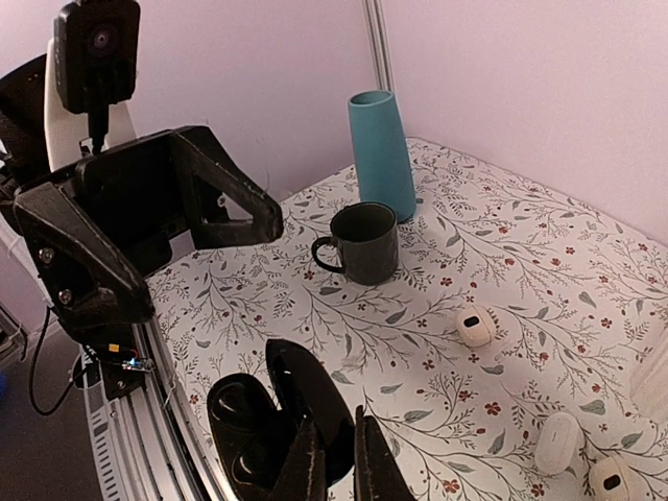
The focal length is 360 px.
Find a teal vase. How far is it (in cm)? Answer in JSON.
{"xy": [377, 129], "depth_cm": 49.5}
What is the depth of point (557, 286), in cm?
42.7
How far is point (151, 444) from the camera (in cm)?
36.2
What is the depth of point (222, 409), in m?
0.10
